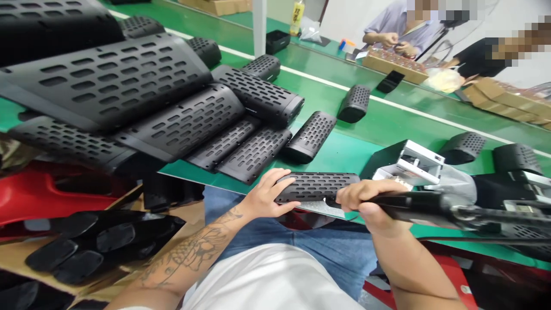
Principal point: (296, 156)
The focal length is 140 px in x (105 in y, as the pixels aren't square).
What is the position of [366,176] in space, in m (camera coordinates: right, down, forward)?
(0.244, 0.090, 0.471)

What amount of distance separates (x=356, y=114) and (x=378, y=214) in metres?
0.54

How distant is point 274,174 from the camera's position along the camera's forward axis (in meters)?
0.32

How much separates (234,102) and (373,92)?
3.080 feet

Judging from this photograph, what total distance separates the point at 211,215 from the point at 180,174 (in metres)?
0.19

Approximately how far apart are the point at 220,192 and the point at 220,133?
265mm

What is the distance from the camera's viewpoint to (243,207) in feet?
1.01

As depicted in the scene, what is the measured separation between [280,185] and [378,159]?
16.38 inches

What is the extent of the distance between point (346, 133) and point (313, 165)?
26.6 cm

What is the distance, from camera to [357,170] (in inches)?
19.38

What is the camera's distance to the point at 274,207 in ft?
0.98

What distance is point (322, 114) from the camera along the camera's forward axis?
1.472 ft

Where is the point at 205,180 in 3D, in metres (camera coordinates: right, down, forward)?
(-0.251, 0.087, 0.376)

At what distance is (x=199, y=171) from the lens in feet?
1.25

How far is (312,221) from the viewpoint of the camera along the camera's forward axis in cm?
102.4

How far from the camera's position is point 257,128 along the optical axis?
15.50 inches

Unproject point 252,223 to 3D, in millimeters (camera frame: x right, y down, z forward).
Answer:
(-145, 297, 453)

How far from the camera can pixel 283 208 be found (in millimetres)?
303
